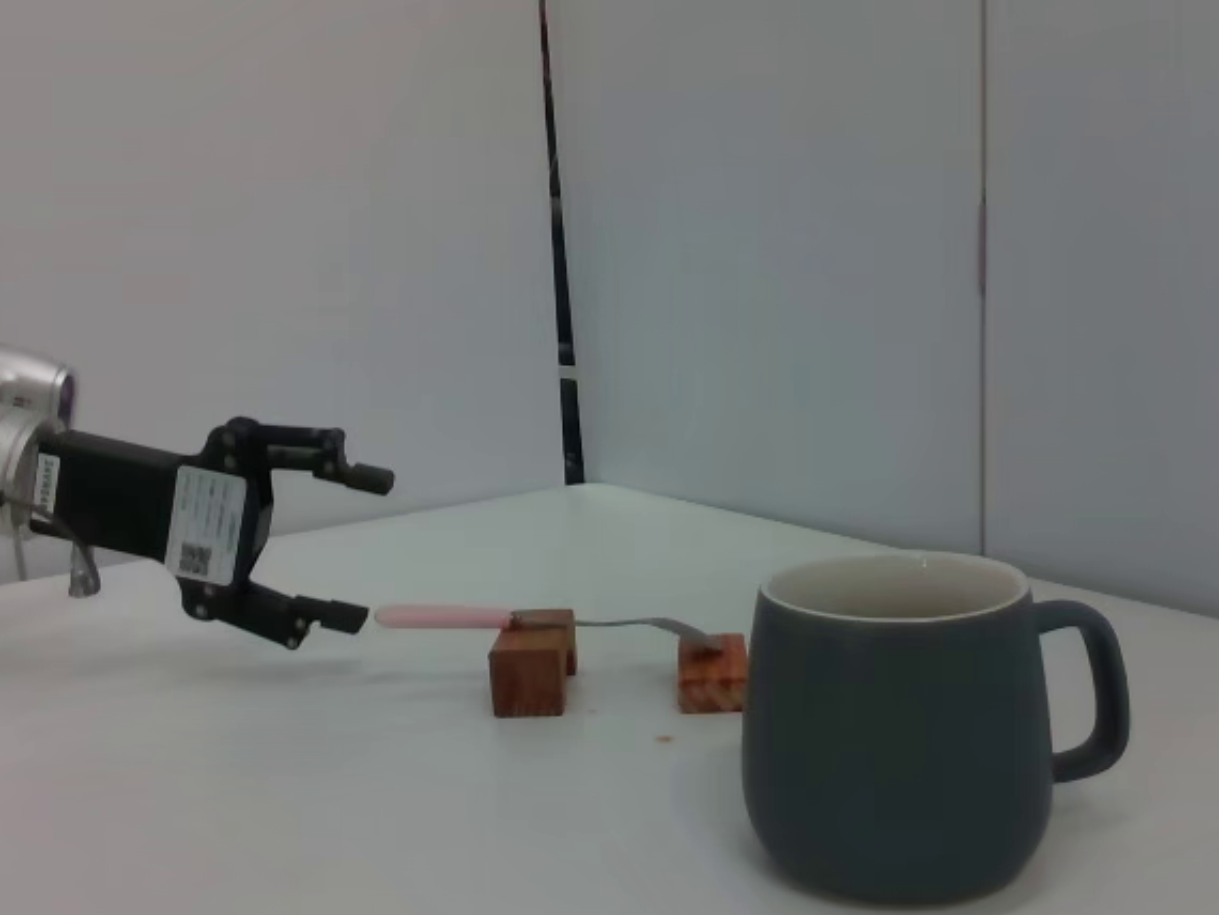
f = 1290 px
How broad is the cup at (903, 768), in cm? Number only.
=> 12.7
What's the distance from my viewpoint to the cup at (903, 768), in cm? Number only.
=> 36.4
